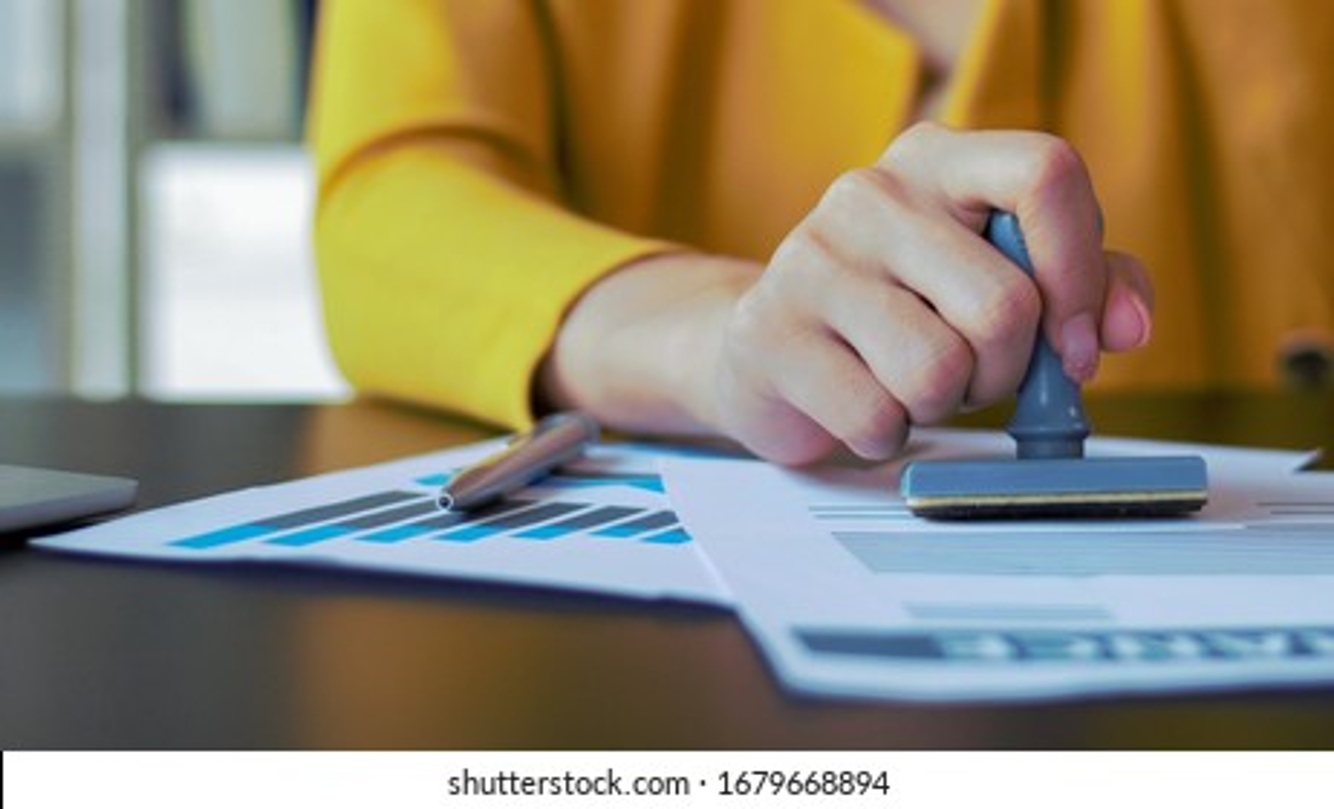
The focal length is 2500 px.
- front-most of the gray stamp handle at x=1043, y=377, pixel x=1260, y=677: Pixel x=1260, y=677
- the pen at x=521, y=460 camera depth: 78.5 centimetres
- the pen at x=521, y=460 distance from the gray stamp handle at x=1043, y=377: 16.6 centimetres
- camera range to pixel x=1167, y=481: 71.8 centimetres
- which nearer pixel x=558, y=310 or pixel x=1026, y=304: Pixel x=1026, y=304
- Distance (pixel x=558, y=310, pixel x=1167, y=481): 35.7 centimetres
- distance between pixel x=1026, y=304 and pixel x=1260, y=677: 18.4 centimetres
